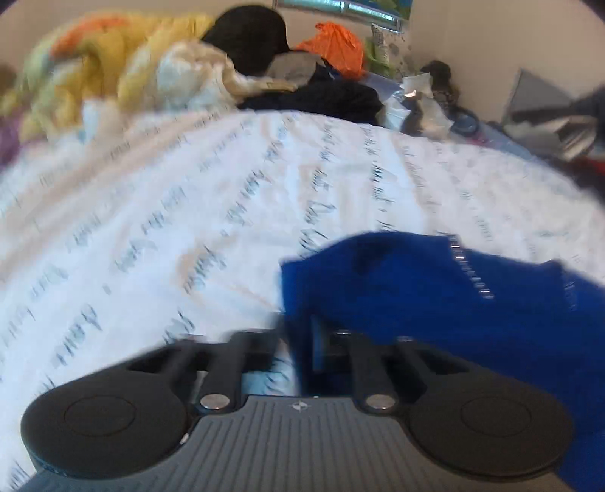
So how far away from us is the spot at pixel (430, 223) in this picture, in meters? About 0.265 m
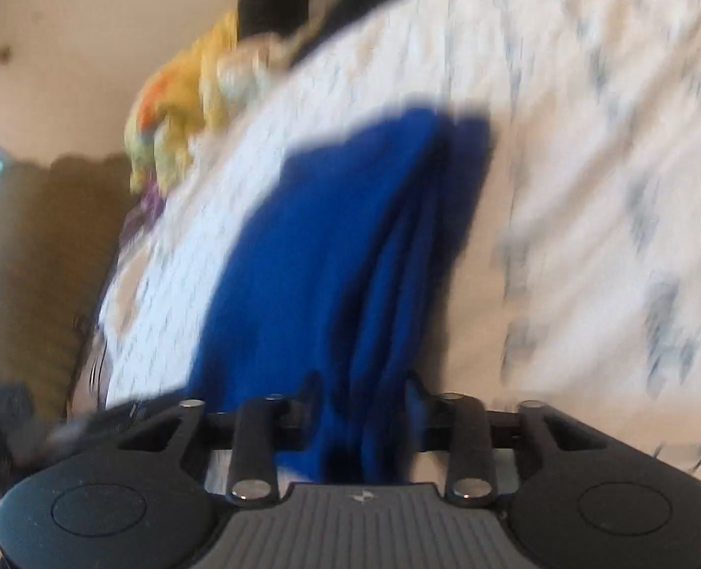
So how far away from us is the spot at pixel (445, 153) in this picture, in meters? About 0.203 m
